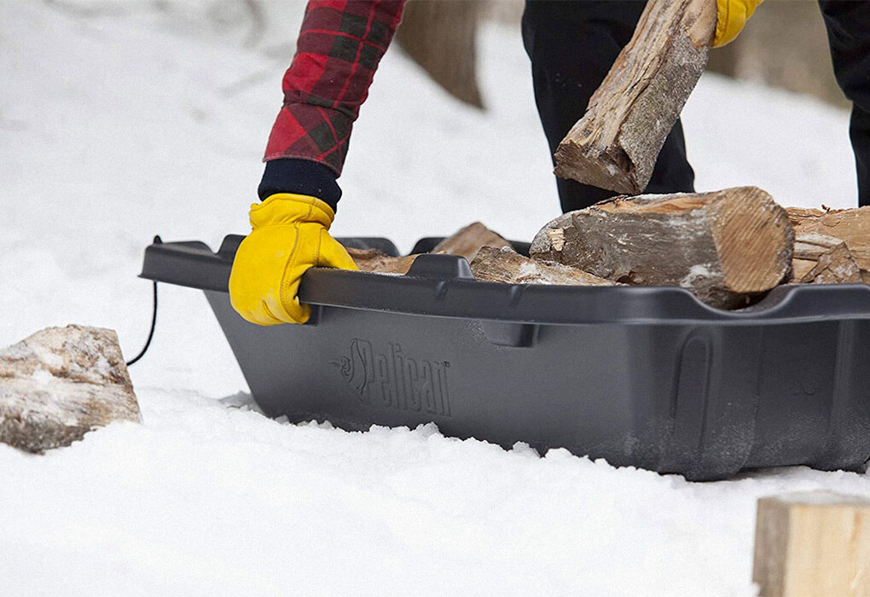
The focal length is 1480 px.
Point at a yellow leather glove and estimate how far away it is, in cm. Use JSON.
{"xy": [281, 257], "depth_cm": 187.3}
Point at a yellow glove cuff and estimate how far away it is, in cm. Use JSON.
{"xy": [291, 211], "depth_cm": 194.5}
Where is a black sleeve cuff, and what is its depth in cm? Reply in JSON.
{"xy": [299, 180], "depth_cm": 197.2}
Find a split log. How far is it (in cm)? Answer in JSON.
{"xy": [679, 241], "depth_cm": 166.1}
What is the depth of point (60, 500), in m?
1.54
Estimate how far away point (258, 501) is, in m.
1.57
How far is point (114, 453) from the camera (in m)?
1.64
